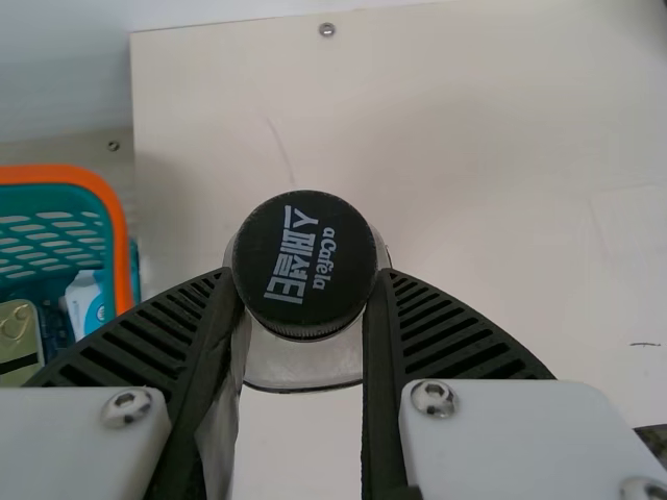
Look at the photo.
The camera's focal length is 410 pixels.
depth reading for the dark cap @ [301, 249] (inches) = 4
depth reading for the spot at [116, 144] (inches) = 19
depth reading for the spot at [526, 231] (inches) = 13
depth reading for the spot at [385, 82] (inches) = 14
